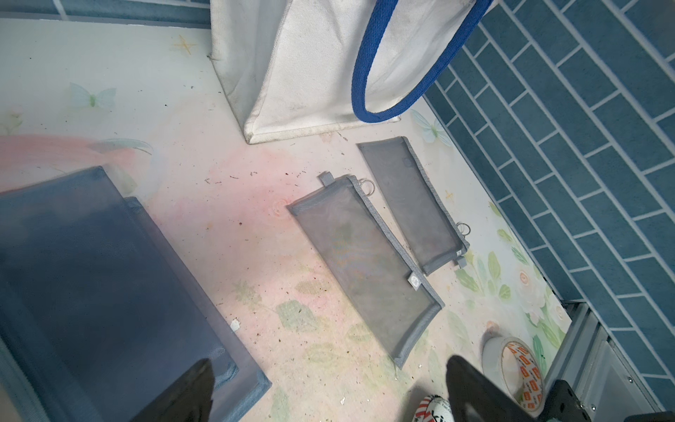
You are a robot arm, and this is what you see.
Suppose you trimmed away the left half of the picture. Would most of the tape roll remain?
yes

Seen from the camera, to align the gripper with the grey pouch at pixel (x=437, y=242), should I move the gripper left or right?
right

Working up from the photo's lower edge, would the tape roll be met sooner than the grey pouch?
yes

After a quarter turn clockwise of the image, which of the grey pouch or the tape roll lies closer to the right edge?
the grey pouch

